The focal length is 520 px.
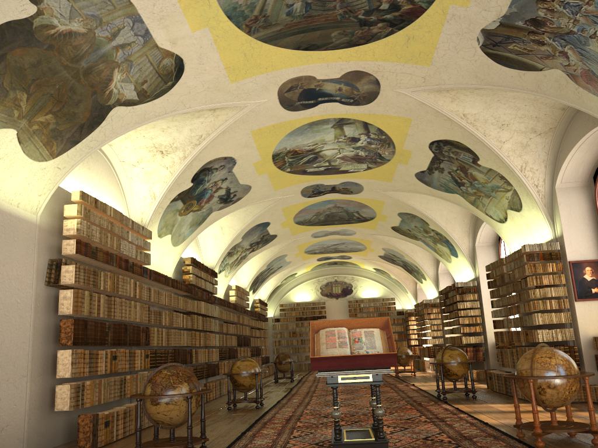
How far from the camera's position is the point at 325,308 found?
124 ft

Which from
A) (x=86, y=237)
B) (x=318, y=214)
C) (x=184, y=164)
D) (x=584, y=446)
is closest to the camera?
(x=584, y=446)

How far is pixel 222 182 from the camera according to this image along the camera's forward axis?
15.9m

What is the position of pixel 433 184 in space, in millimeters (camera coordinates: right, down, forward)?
(4491, -1668, 17351)

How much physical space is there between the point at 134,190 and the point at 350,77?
21.0ft

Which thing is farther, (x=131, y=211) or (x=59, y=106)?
(x=131, y=211)

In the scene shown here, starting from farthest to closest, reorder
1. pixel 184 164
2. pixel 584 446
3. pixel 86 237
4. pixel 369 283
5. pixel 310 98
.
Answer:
1. pixel 369 283
2. pixel 184 164
3. pixel 310 98
4. pixel 86 237
5. pixel 584 446

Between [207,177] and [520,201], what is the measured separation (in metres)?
8.78

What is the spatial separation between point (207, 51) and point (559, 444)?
348 inches

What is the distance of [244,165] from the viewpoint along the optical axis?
15585 millimetres

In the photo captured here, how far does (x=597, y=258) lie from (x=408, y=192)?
25.4ft

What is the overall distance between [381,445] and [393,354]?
4.31 ft

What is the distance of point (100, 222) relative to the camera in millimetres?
10806

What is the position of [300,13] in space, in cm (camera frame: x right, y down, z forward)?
(3, -400, 936)

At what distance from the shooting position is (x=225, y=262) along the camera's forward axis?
22832 mm

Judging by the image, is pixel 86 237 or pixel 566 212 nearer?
pixel 86 237

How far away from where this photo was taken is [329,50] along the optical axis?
10613 mm

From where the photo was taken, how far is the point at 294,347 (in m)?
37.3

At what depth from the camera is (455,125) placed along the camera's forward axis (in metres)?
13.0

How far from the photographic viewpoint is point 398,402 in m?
13.8

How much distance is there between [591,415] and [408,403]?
6.45m

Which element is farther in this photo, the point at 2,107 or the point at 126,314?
the point at 126,314

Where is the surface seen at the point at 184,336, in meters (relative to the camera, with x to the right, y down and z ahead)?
(-3.59, 3.21, 16.20)
